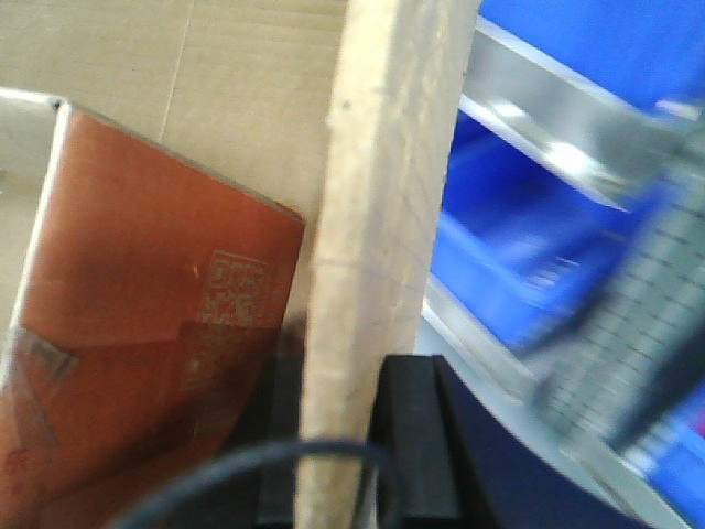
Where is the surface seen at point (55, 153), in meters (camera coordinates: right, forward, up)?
(-0.059, 0.108, 0.019)

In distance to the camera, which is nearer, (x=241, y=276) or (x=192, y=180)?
(x=192, y=180)

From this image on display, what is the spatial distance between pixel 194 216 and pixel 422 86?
7.3 cm

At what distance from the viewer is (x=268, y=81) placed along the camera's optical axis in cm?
27.6

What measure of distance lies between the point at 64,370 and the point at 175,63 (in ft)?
0.725

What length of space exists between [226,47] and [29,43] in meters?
0.136

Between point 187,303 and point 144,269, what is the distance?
22 mm

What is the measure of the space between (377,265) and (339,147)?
0.021 metres

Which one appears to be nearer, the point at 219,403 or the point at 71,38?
the point at 219,403

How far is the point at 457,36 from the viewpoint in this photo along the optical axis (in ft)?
0.445

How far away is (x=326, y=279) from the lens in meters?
0.074

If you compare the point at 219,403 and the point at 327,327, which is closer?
the point at 327,327

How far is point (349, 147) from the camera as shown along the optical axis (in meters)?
0.073

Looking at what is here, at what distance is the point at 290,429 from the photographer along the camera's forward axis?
0.279 ft

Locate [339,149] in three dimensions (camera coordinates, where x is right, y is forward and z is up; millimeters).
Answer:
(-2, 74, 13)

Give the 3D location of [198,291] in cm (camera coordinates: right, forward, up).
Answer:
(-4.3, 15.3, -1.2)

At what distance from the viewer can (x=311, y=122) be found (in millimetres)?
264

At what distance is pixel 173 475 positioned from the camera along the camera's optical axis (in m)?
0.157

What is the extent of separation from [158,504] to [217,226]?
0.260ft

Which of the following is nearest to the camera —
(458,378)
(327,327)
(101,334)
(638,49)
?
(327,327)

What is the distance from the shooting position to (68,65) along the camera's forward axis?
31.6cm

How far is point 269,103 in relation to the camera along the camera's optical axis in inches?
10.79

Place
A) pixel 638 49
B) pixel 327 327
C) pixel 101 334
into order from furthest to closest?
1. pixel 638 49
2. pixel 101 334
3. pixel 327 327
